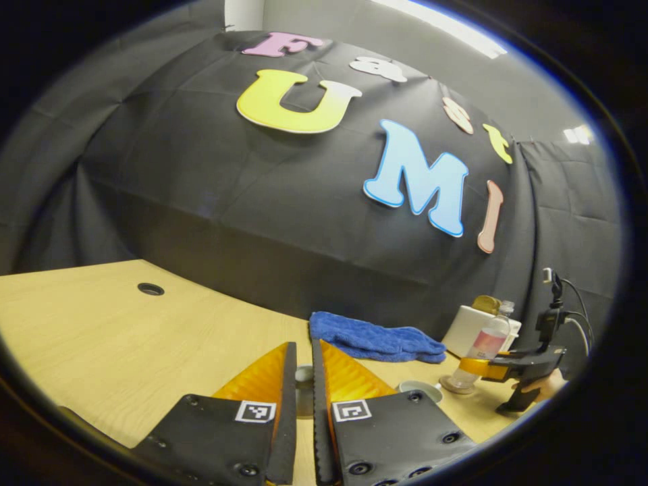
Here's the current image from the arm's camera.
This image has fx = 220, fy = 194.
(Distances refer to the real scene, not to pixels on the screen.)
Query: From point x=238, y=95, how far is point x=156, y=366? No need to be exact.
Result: Approximately 0.73 m.
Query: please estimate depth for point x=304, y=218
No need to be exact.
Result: Roughly 0.52 m from the viewpoint.
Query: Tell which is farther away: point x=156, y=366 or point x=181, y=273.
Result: My answer is point x=181, y=273.
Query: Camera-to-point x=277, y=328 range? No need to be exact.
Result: 0.41 m from the camera.
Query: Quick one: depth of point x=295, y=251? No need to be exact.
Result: Roughly 0.52 m.
